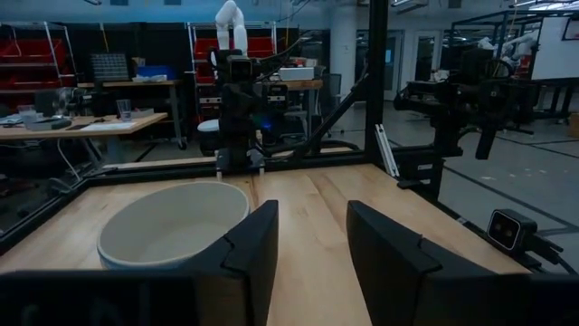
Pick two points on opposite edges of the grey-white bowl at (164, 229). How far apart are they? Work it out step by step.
Actual size ≈ 17.4 cm
Opposite edges: (101, 261), (241, 191)
Size in pixels = √((241 − 101)² + (261 − 191)²) = 157 px
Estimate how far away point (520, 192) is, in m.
2.848
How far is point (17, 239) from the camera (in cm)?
50.6
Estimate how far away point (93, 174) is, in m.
0.772
